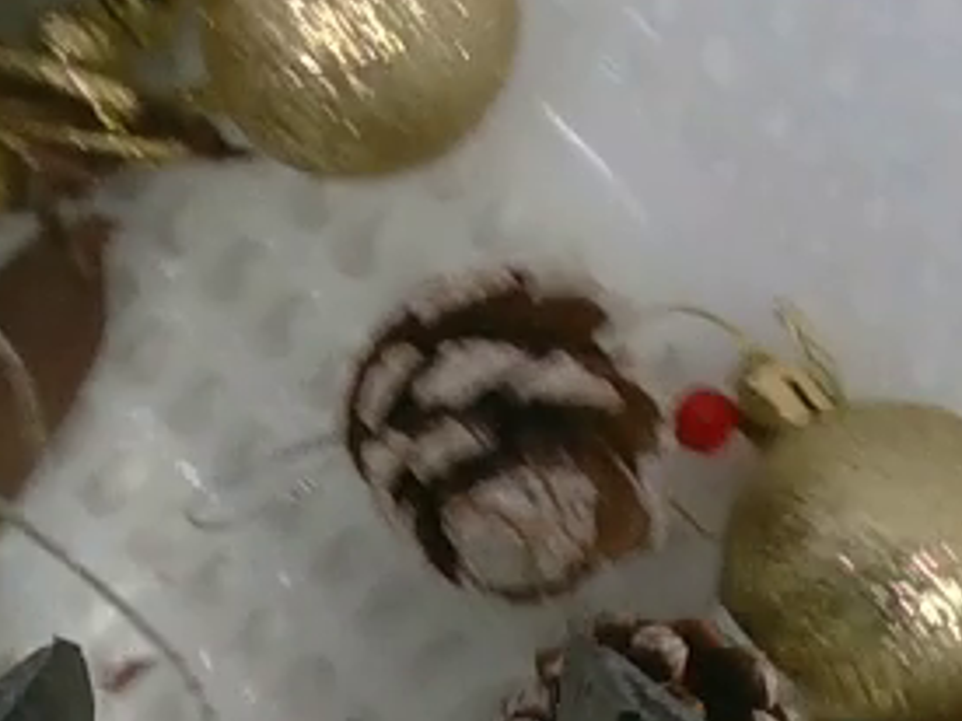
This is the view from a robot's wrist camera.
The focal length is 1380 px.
- To approach the pine cone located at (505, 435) from the side away from the gold ball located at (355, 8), do I come in from the right or left, in the camera view?
- right
- Is it wrong to say that the pine cone sits left of the gold ball from the camera's point of view?
- yes
